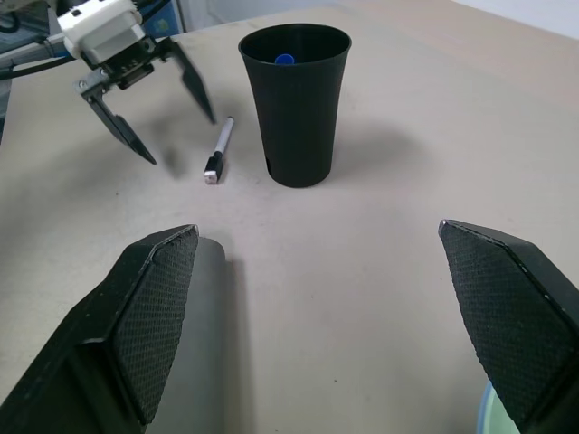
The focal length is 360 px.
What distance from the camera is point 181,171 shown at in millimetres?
351

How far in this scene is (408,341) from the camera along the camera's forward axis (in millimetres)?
209

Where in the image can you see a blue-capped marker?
(284, 61)

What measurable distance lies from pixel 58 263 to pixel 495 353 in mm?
303

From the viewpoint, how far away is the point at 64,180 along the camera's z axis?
1.176 ft

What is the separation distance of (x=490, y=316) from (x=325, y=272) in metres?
0.175

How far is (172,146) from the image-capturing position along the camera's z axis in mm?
382

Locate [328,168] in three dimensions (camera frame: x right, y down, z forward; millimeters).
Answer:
(40, -42, 324)

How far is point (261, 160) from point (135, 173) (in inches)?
4.96

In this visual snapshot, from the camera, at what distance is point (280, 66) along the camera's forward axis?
236 mm

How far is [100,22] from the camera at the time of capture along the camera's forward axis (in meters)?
0.246

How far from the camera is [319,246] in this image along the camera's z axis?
26.9 cm

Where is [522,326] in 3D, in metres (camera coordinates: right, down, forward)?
(0.045, 0.021, 0.066)

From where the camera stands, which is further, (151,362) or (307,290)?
(307,290)

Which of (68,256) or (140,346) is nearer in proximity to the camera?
(140,346)

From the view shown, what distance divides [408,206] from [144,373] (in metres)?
0.263

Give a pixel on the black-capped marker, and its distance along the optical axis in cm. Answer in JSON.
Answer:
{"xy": [219, 151], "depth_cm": 35.8}

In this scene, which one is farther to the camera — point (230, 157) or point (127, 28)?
point (230, 157)

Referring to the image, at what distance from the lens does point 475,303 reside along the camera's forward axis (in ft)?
0.275
